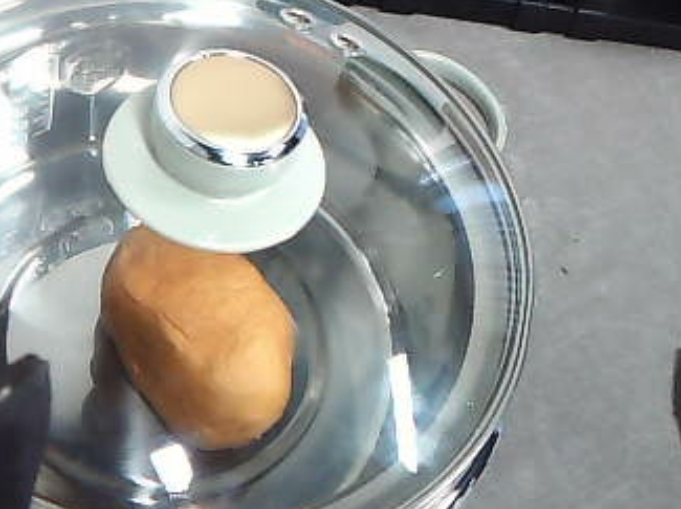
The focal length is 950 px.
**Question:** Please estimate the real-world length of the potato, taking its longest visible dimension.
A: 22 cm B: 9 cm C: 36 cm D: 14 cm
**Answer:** B

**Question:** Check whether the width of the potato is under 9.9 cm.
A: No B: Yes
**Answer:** B

